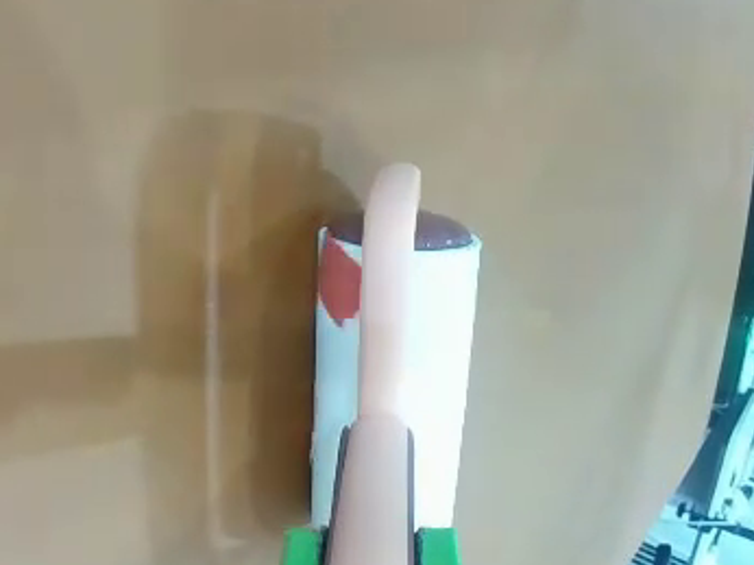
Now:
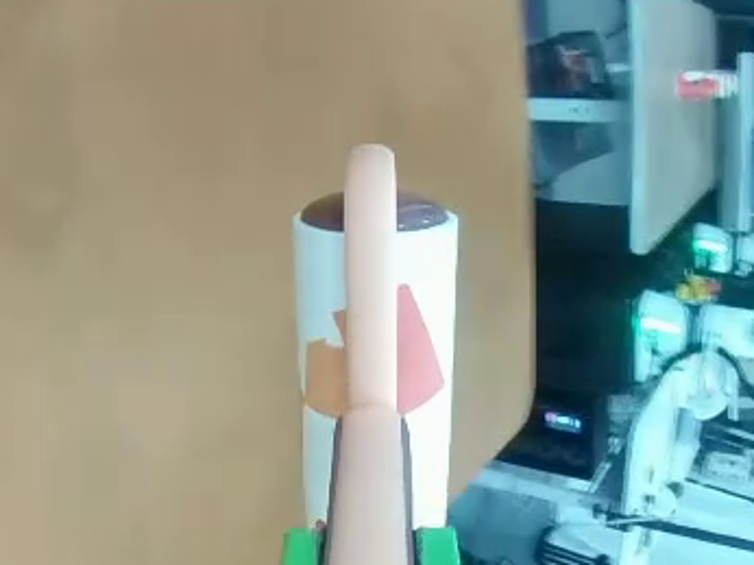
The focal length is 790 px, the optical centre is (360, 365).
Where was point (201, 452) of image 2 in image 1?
[559, 522]
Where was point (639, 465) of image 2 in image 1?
[726, 471]
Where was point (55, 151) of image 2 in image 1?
[553, 282]
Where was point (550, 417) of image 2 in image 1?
hidden
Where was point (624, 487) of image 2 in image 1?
[711, 491]
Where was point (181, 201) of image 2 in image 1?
[600, 312]
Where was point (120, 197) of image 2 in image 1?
[575, 316]
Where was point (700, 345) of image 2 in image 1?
out of view
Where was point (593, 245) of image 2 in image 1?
hidden
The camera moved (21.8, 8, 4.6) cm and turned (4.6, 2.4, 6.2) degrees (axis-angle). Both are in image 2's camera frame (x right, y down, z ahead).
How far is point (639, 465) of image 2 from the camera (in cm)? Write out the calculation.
In image 1: (726, 471)
Lens distortion: too large to triangulate
Depth ≈ 186.1 cm
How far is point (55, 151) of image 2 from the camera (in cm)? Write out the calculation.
In image 1: (553, 282)
Lens distortion: too large to triangulate
Depth ≈ 34.0 cm
